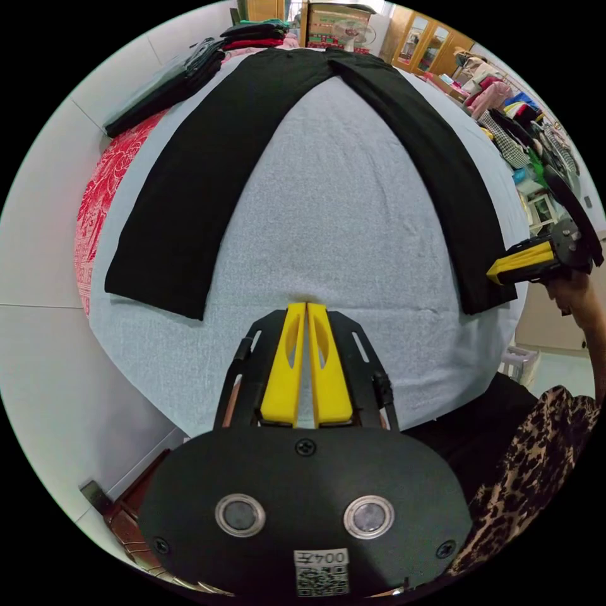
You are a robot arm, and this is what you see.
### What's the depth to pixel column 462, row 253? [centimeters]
18.6 centimetres

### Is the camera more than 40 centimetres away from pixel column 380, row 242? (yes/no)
no

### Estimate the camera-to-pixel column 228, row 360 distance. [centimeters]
17.7 centimetres

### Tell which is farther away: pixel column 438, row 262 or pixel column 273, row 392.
pixel column 438, row 262

